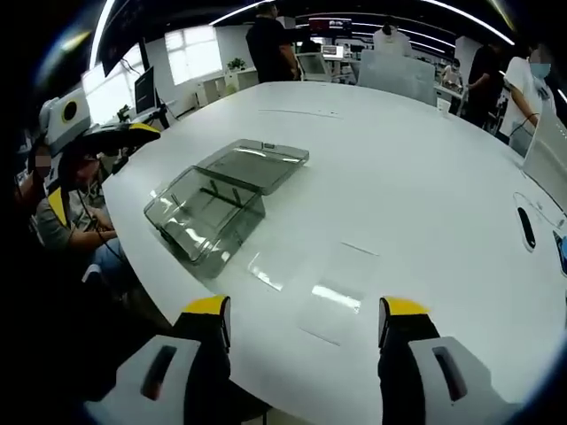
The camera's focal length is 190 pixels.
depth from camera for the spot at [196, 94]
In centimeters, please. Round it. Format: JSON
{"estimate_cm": 361}
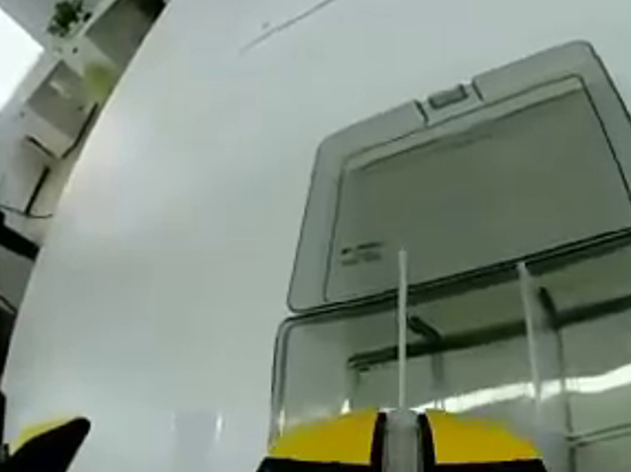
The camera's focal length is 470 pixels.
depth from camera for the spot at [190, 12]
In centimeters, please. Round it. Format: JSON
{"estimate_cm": 86}
